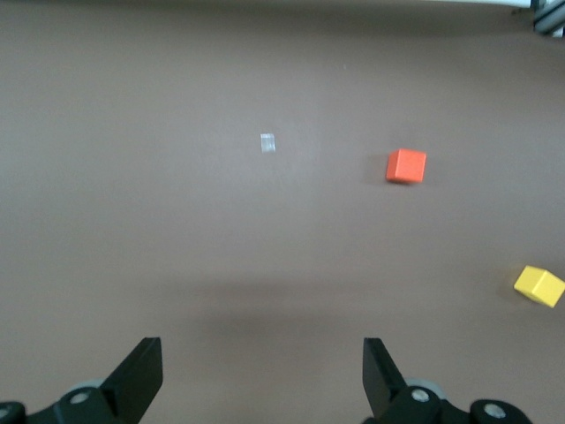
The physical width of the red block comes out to 59 mm.
